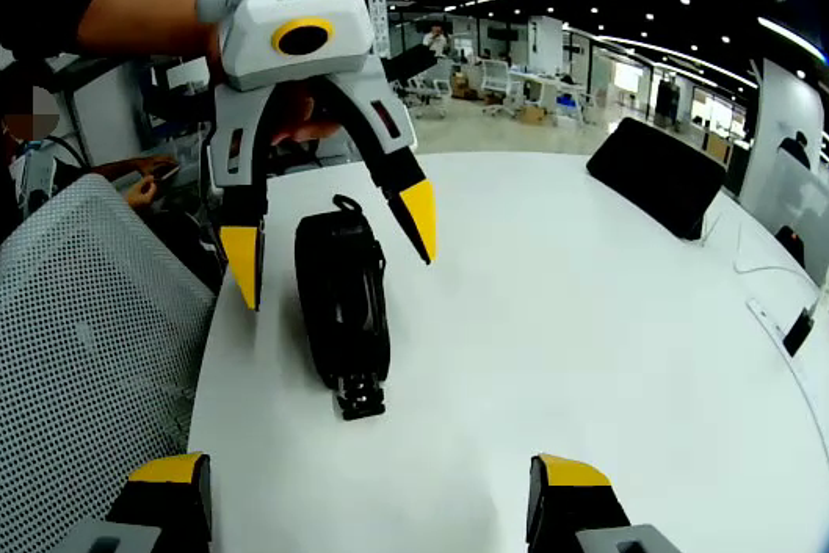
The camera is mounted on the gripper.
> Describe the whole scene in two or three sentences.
A black pouch-like case with a loop at one end lies on a white table, between the yellow-tipped jaws of a grey and white gripper. Another pair of yellow and black jaws shows at the bottom edge, and a grey mesh surface is on the left. Behind the table is an open office with chairs, desks, a few people and a dark ceiling with bright lights.
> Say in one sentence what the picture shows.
A gripper with yellow-tipped jaws is held over a black case on a white table in an office.
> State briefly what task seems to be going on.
A gripper seems to be getting positioned to handle the black case on the table.
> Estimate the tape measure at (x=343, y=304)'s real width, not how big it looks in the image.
4.6 cm
